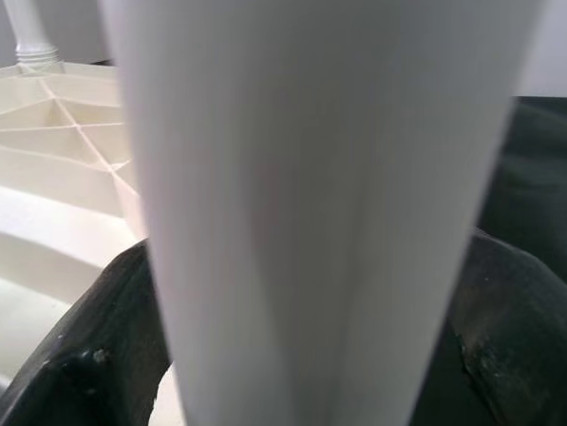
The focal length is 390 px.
Operator: distance from the surface at column 152, row 377 to the surface at column 344, row 389?
A: 0.067m B: 0.032m C: 0.007m D: 0.015m
Robot: B: 0.032m
Operator: How far is the surface at column 207, row 377 from me, looking through this camera?
A: 0.008m B: 0.032m C: 0.016m D: 0.064m
Robot: D: 0.064m
Operator: Range to the surface at column 131, row 300?
A: 0.063m B: 0.034m
Robot: A: 0.063m
Operator: Checking: how far is the surface at column 344, row 389 from my camera right now?
A: 0.033m B: 0.061m C: 0.113m
Robot: B: 0.061m
Operator: What's the z-distance of the surface at column 169, row 324 from the camera?
A: 0.033m B: 0.069m C: 0.016m
Robot: B: 0.069m
Operator: the surface at column 113, row 317 further than 0.1m from cam
A: Yes B: No
Robot: B: No
Operator: From the camera's point of view, is the surface at column 152, row 377 more than 0.1m away?
A: No B: Yes
Robot: A: No
Operator: what depth is the surface at column 213, row 392 at
A: 0.064m B: 0.114m C: 0.021m D: 0.036m
Robot: A: 0.064m
